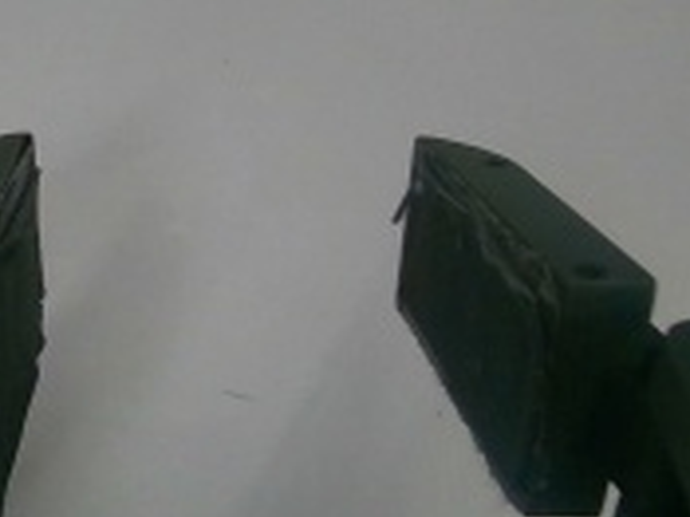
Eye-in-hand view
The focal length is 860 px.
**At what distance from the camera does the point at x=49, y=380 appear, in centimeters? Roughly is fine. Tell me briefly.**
The depth of the point at x=49, y=380 is 14 cm.

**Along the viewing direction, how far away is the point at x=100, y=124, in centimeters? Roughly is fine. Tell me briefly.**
The camera sees the point at x=100, y=124 at a depth of 15 cm.

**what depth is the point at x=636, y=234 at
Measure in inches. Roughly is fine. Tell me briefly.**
The point at x=636, y=234 appears at a camera distance of 8 in.

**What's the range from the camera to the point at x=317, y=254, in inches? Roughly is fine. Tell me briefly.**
The point at x=317, y=254 is at a depth of 6 in.

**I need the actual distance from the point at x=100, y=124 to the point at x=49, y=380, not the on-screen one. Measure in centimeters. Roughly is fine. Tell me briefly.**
The real-world distance between the point at x=100, y=124 and the point at x=49, y=380 is approximately 5 cm.

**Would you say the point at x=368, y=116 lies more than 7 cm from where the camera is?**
yes

